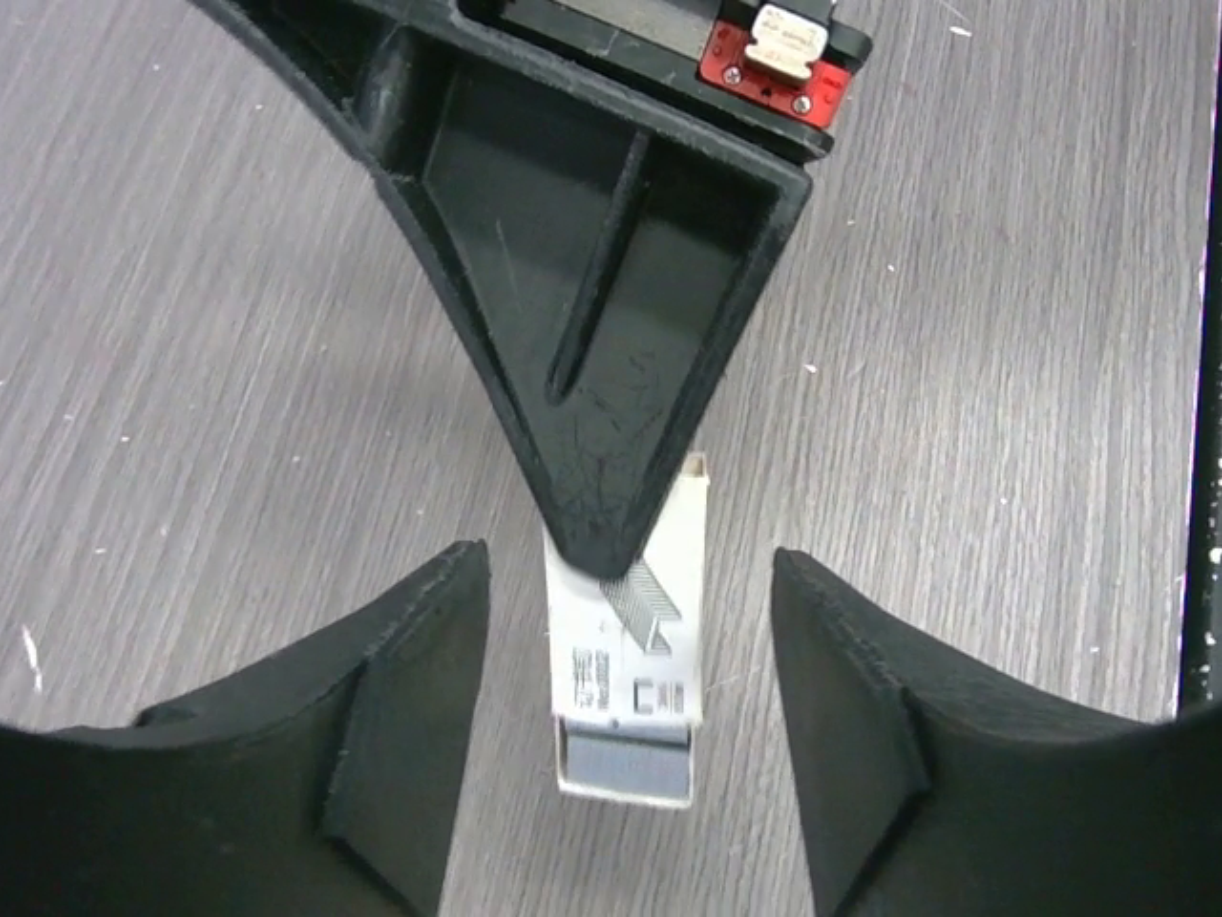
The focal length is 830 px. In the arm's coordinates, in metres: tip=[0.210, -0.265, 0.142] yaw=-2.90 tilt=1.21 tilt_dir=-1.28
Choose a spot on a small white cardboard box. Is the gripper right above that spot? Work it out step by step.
Small white cardboard box: at (627, 621)
Spot straight below the gripper: (627, 562)
Offset right in the image ≈ -0.001 m
Offset up in the image ≈ -0.010 m
Image right, in the arm's axes = (cos(yaw), sin(yaw)) = (cos(-2.90), sin(-2.90)) = (-0.971, -0.239)
Image up, in the arm's axes = (-sin(yaw), cos(yaw)) = (0.239, -0.971)
Move = offset right × image right + offset up × image up = -0.001 × (-0.971, -0.239) + (-0.010) × (0.239, -0.971) = (-0.001, 0.010) m
New position = tip + move = (0.210, -0.265) + (-0.001, 0.010) = (0.209, -0.255) m
Length of the move = √((-0.001)² + 0.010²) = 0.010 m
Lined up (within 0.02 m)? 0.010 < 0.02, so yes
